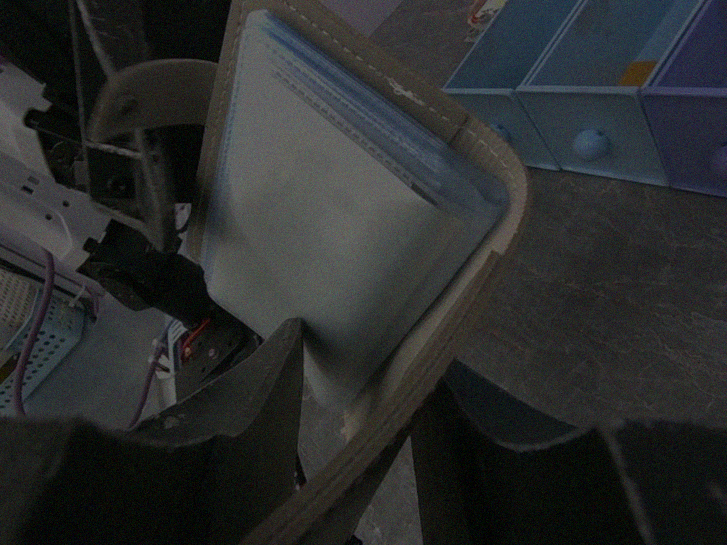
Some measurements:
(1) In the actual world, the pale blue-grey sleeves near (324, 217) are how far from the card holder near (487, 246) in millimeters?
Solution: The distance separating the pale blue-grey sleeves near (324, 217) and the card holder near (487, 246) is roughly 41 millimetres.
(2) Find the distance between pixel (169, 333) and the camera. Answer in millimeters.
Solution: The photo places pixel (169, 333) at a depth of 582 millimetres.
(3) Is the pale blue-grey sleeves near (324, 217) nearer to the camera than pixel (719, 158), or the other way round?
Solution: Of the two, pixel (719, 158) and the pale blue-grey sleeves near (324, 217), the one nearest the camera is the pale blue-grey sleeves near (324, 217).
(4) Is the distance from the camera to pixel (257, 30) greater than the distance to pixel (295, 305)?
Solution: No
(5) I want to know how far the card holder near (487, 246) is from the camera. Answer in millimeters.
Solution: Measured from the camera, the card holder near (487, 246) is 97 millimetres away.
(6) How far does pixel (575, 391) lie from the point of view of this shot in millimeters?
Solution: The depth of pixel (575, 391) is 259 millimetres.
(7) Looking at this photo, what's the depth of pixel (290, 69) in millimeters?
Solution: The estimated depth of pixel (290, 69) from the camera is 103 millimetres.
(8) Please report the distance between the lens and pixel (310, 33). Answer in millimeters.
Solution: Seen from the camera, pixel (310, 33) lies at a depth of 100 millimetres.
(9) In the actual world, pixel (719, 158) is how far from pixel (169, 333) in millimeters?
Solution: In the real scene, pixel (719, 158) and pixel (169, 333) are separated by 546 millimetres, point to point.
